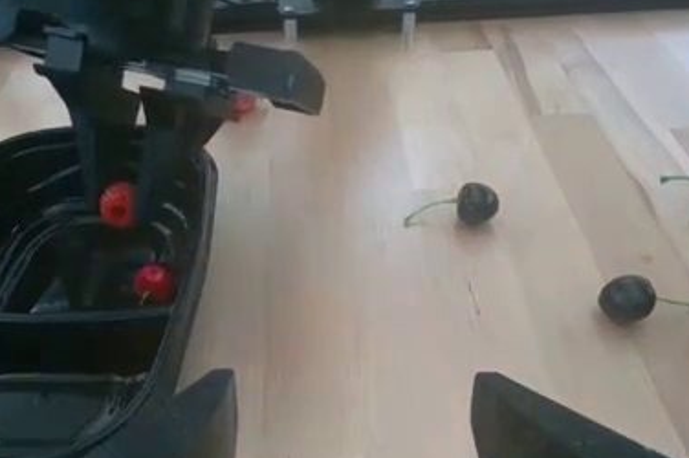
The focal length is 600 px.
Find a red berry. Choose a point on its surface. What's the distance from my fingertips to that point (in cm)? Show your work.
Where the fingertips would meet: pixel (362, 416), depth: about 10.9 cm
Red berry: pixel (118, 211), depth: about 31.7 cm
Forward = object depth - fingertip depth = 31.7 - 10.9 = 20.8 cm
Right of the fingertips: about -11.0 cm
Down from the fingertips: about -7.4 cm
Total distance = sqrt(forward^2 + right^2 + down^2) = sqrt(20.8^2 + (-11.0)^2 + (-7.4)^2) = 24.7 cm
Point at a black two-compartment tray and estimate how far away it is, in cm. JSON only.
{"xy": [4, 356], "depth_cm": 29.1}
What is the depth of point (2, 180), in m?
0.349
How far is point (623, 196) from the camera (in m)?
0.380
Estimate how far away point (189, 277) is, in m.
0.271
